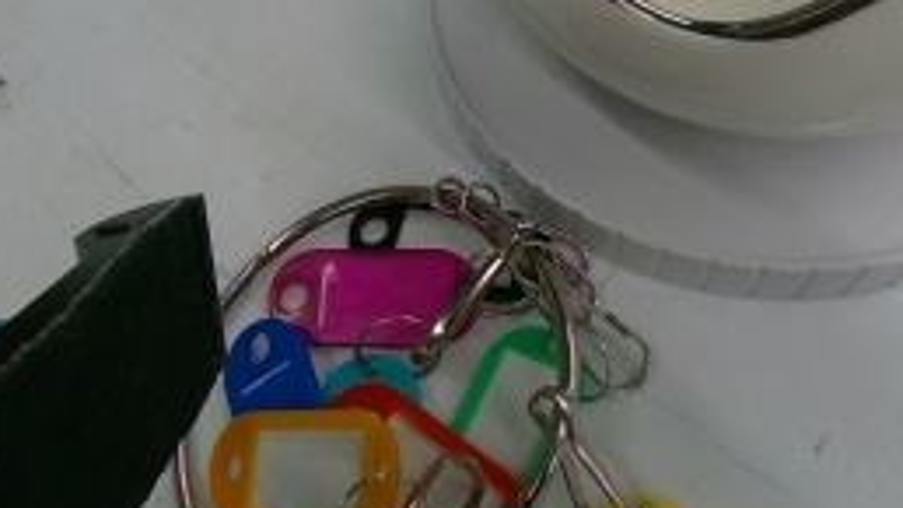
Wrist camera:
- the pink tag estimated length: 4.2 cm
